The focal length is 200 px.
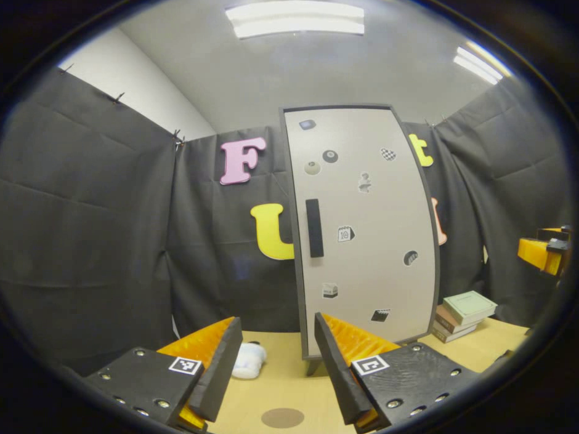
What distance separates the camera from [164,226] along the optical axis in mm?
941

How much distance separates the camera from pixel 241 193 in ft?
3.266

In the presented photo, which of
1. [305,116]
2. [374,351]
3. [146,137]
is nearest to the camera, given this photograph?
[374,351]

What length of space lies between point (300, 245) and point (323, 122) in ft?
1.296

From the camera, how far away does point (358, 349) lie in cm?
8.3

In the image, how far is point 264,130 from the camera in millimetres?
1111

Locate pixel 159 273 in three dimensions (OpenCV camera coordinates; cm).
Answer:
(-66.6, 33.2, 81.6)

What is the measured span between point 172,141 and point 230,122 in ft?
5.136

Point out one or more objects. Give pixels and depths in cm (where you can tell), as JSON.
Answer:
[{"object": "cabinet door", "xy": [365, 228], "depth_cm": 43.1}, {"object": "round brown coaster", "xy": [283, 417]}]

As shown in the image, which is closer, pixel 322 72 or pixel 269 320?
pixel 269 320

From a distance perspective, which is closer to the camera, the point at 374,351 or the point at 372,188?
the point at 374,351

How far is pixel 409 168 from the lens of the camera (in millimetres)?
457

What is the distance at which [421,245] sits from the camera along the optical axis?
1.327 ft

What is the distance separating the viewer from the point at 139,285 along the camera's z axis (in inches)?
26.27

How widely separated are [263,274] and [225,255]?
21.9 cm

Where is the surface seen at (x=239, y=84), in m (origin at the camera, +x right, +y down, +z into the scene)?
(-0.524, -1.678, 1.662)

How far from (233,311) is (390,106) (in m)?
1.214

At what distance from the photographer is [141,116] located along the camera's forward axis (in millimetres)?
772
